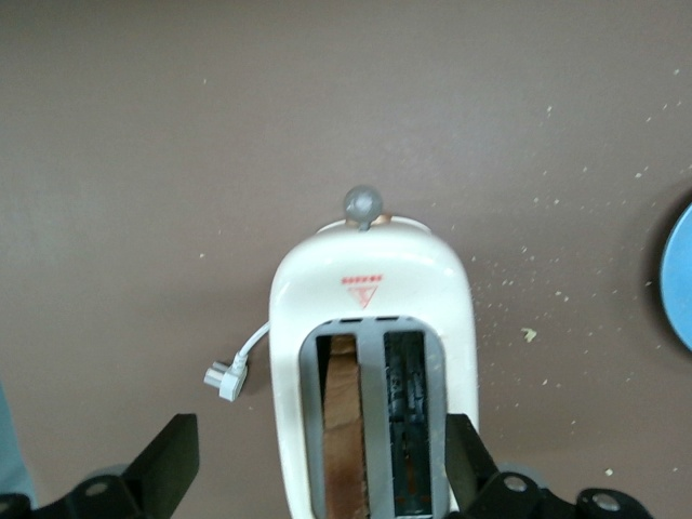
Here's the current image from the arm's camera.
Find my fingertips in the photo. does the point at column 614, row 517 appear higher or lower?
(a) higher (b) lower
b
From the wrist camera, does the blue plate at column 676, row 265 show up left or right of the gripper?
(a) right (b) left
a
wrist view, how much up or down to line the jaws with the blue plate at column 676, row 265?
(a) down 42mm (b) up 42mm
b
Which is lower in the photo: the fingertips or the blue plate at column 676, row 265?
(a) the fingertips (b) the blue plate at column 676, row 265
a
